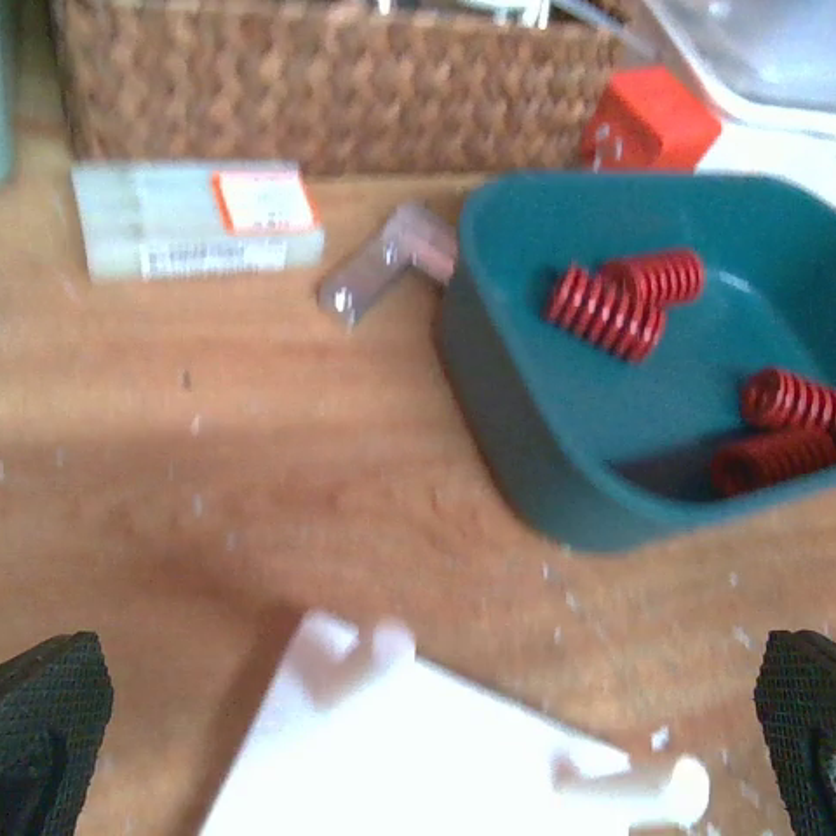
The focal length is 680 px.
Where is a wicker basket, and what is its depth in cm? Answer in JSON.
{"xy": [338, 87], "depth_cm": 29.3}
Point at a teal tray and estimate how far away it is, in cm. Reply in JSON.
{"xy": [551, 413], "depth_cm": 22.3}
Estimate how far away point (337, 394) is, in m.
0.279
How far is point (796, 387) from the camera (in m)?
0.324
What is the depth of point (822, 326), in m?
0.373
